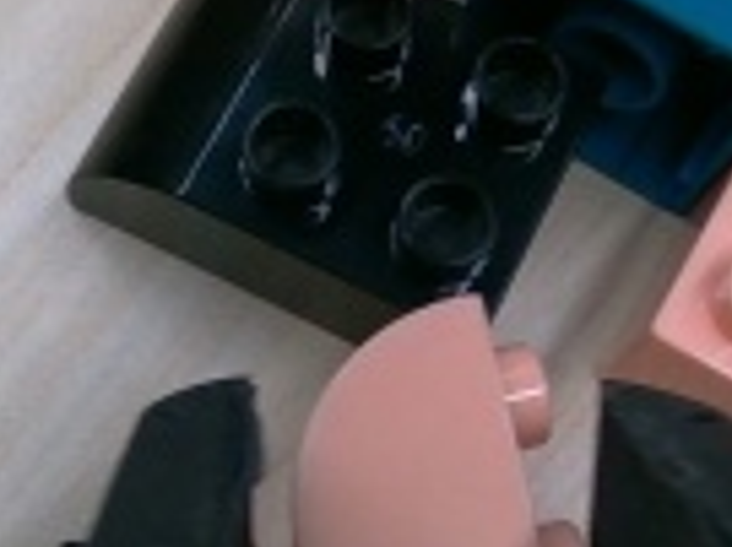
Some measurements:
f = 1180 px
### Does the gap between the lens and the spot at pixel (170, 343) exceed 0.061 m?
Yep.

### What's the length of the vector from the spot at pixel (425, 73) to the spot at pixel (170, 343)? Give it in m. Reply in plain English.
That's roughly 0.040 m.

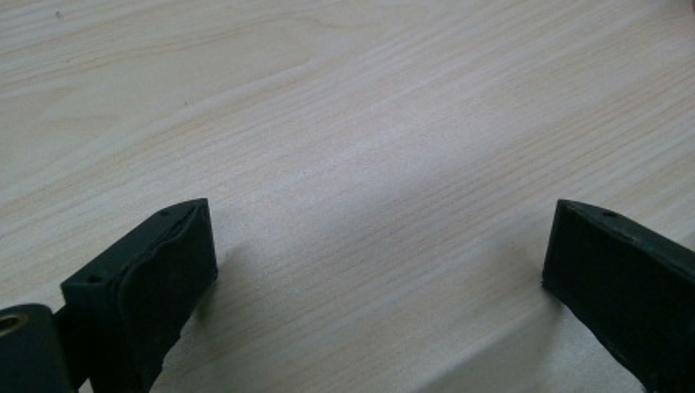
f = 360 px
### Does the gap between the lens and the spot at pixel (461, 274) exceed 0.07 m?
Yep.

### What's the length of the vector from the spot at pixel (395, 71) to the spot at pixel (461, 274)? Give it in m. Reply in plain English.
That's roughly 0.078 m.

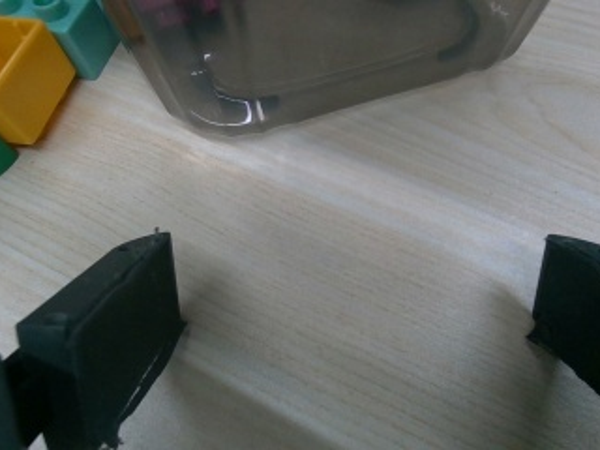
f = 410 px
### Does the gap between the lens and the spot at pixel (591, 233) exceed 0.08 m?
Yep.

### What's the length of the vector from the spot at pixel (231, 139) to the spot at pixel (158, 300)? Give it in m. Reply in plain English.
That's roughly 0.066 m.

